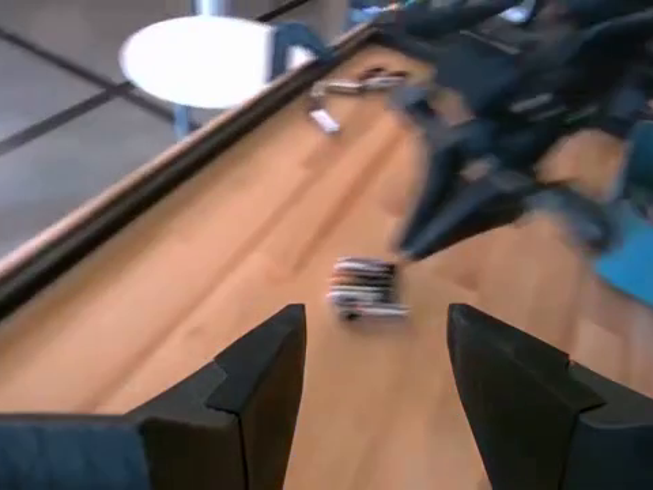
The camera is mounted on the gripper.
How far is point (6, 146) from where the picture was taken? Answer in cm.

168.9

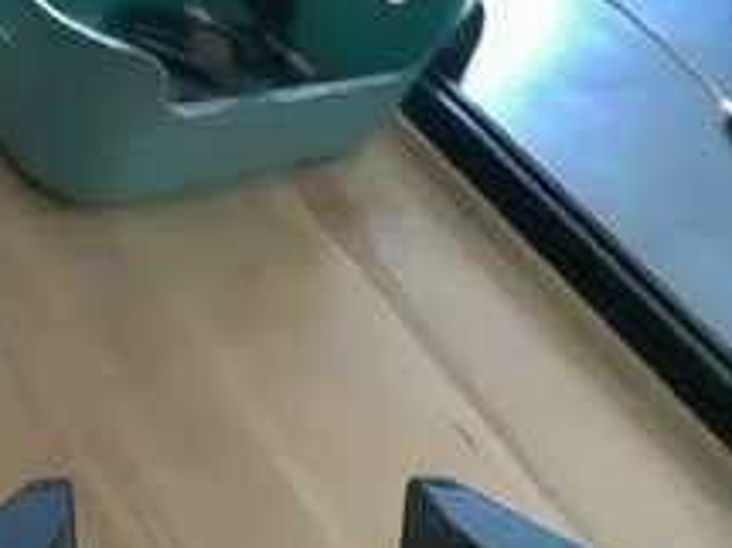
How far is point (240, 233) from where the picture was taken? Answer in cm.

43.4

